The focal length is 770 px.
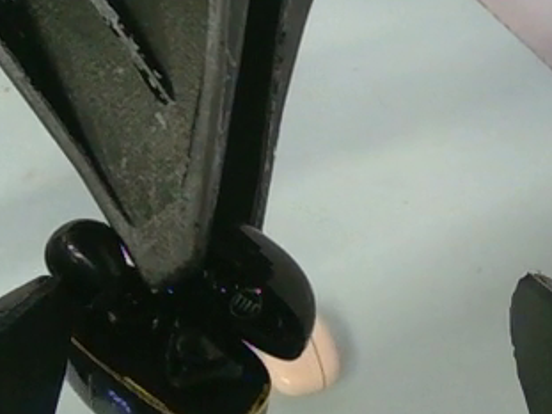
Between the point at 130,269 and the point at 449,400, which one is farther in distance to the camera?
the point at 449,400

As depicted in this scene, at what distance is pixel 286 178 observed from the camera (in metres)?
0.583

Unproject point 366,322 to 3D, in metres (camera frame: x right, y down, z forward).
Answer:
(0.060, 0.077, 0.507)

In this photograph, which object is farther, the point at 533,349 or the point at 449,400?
the point at 449,400

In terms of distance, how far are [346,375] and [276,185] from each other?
162 millimetres

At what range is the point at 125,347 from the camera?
0.150m

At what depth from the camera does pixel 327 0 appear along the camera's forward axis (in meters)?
0.735

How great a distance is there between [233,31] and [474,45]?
0.610m

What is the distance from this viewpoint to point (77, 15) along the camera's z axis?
15.5 cm

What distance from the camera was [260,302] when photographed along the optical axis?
148 millimetres

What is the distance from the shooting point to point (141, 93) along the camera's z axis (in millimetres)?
151

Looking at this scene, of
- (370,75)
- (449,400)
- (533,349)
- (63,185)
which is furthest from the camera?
(370,75)

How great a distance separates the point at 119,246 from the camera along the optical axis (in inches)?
6.09

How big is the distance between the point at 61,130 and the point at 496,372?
40.6cm

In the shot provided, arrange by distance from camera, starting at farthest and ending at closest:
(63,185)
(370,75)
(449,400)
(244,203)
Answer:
1. (370,75)
2. (63,185)
3. (449,400)
4. (244,203)

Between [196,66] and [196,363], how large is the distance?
2.25 inches

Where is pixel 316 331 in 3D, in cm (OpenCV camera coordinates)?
(2.6, 8.0, 49.2)

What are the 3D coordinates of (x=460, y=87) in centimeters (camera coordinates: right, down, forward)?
(16.3, -10.5, 67.2)

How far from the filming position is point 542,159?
624 mm

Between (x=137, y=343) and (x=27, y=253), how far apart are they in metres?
0.395

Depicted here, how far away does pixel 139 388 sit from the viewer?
148mm

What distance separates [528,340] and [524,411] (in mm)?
370
